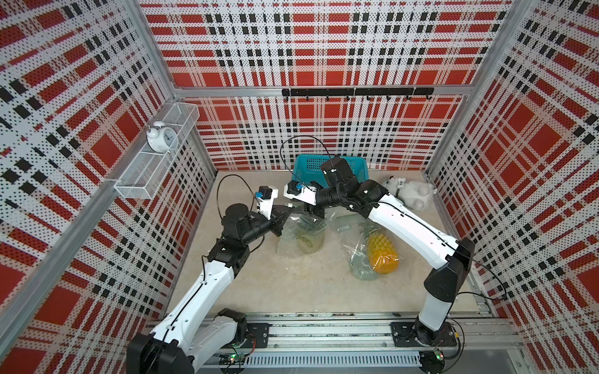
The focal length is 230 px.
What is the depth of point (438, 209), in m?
1.102
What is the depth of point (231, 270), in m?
0.534
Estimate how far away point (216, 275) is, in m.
0.509
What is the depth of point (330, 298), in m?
0.833
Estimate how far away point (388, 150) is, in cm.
119.9
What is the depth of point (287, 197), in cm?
60.5
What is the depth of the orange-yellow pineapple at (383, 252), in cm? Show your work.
Actual size ≈ 16.2 cm
Edge pixels: (376, 231), (390, 273)
Size in the image = sqrt((390 - 376)^2 + (273 - 231)^2) = 44 px
Distance from the camera = focal length * actual size / size in the image = 230 * 16.2 / 44 = 84.7 cm
